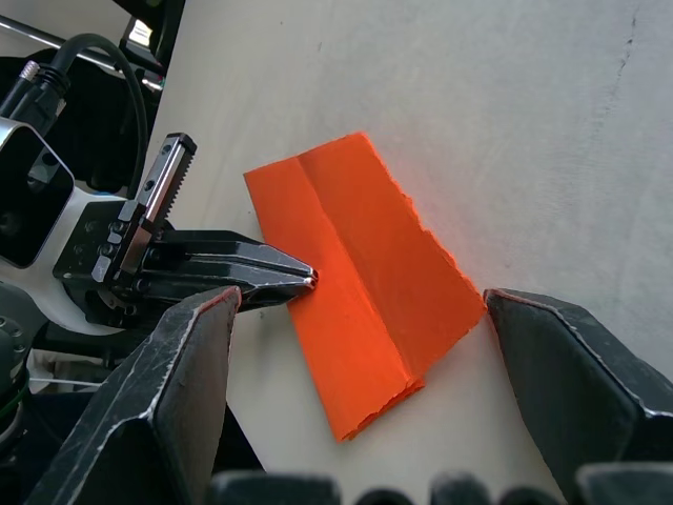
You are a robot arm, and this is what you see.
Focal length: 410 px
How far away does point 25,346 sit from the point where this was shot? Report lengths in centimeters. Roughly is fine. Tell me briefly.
From the lens, point 25,346 is about 25 centimeters away.
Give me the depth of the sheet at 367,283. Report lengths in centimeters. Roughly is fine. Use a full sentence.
As far as I can tell, the sheet at 367,283 is 13 centimeters from the camera.
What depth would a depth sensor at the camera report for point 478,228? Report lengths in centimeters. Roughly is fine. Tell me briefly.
The depth at point 478,228 is 11 centimeters.
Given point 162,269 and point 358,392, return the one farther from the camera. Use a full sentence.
Seen from the camera, of point 162,269 and point 358,392 the further one is point 162,269.
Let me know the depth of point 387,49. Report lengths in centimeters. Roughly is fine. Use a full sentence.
In this image, the depth of point 387,49 is roughly 17 centimeters.
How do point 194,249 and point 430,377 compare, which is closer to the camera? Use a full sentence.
Comparing point 194,249 with point 430,377, the nearer to the camera is point 430,377.
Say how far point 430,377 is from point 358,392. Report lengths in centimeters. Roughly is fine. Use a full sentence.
The segment joining point 430,377 and point 358,392 has a length of 2 centimeters.
